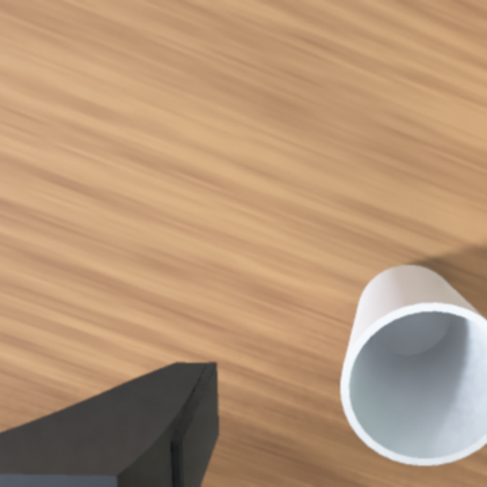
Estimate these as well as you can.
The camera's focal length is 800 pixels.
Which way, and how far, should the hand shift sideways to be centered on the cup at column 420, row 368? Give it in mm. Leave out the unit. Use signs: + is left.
-30
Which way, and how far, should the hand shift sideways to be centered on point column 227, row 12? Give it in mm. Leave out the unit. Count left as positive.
57
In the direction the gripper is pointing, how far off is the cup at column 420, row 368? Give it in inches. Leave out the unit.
8.7
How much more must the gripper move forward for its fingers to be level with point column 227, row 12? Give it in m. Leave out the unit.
0.231
